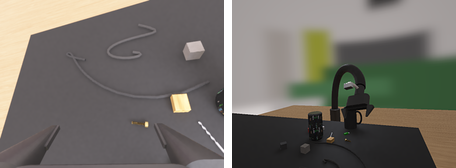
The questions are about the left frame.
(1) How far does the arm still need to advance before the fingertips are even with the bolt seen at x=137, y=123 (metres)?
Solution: roughly 0.072 m
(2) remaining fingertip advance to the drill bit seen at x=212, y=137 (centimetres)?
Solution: roughly 4.3 cm
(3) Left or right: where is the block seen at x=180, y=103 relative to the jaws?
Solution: right
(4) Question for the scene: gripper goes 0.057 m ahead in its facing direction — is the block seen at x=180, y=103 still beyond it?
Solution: yes
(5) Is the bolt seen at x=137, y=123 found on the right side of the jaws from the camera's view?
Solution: yes
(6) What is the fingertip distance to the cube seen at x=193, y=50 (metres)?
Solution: roughly 0.218 m
